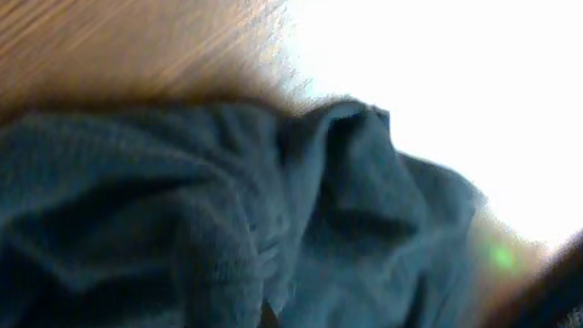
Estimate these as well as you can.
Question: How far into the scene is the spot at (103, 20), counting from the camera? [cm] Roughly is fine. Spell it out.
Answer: fifteen centimetres

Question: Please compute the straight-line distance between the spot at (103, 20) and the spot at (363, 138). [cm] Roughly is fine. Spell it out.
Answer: ten centimetres

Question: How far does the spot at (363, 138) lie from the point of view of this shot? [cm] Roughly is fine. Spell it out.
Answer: nineteen centimetres

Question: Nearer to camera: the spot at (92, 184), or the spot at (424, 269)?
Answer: the spot at (92, 184)

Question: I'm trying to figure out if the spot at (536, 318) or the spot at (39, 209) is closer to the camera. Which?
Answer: the spot at (39, 209)

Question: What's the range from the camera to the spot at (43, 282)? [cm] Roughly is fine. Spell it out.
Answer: fifteen centimetres

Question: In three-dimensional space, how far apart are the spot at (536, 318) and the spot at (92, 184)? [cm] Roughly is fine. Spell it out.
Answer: twenty-eight centimetres

